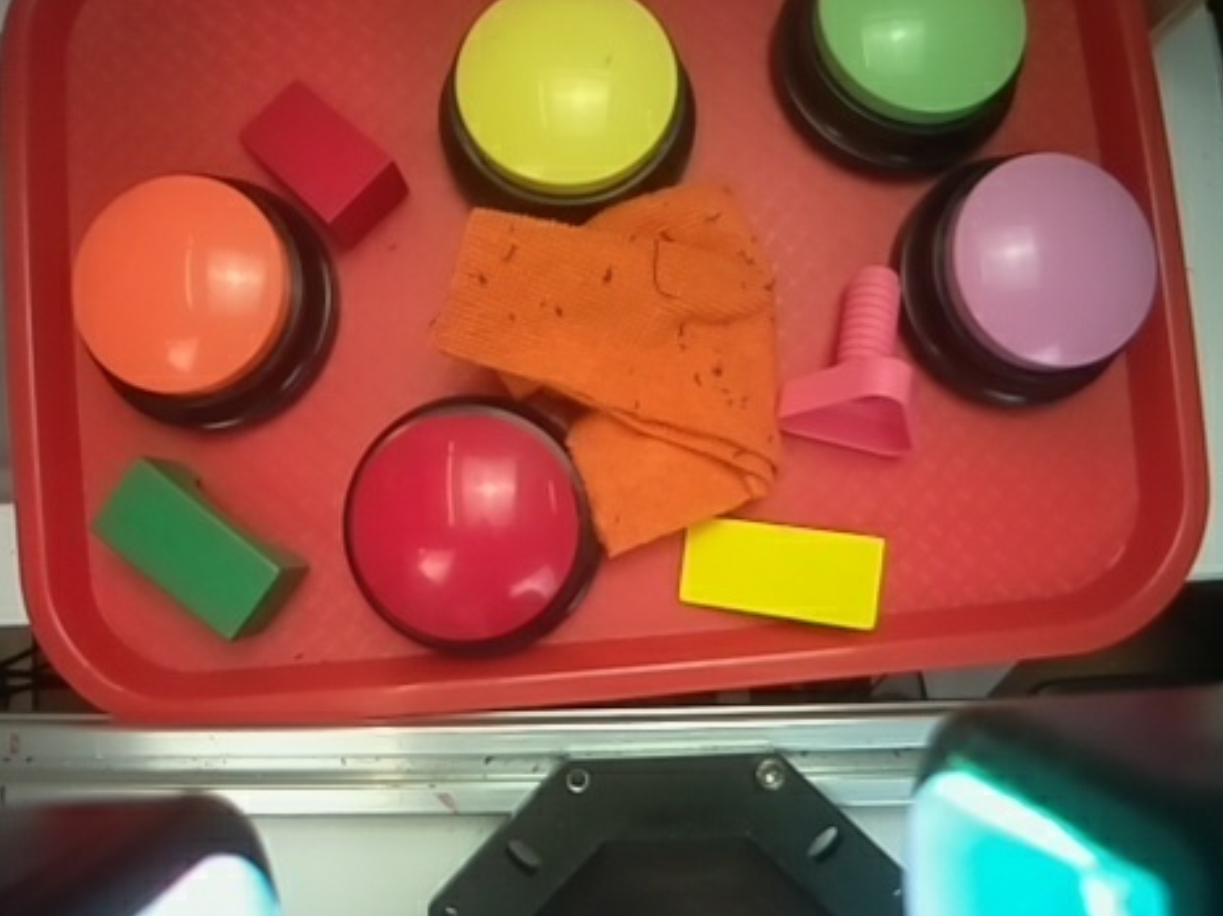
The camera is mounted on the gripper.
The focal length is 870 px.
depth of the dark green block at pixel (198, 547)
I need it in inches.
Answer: ~10.4 in
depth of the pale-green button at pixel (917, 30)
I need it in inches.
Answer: ~10.7 in
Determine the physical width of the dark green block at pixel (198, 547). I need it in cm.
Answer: ~3.1 cm
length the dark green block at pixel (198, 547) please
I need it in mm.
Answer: ~62 mm
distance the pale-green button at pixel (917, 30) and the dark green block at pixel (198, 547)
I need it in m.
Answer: ~0.283 m
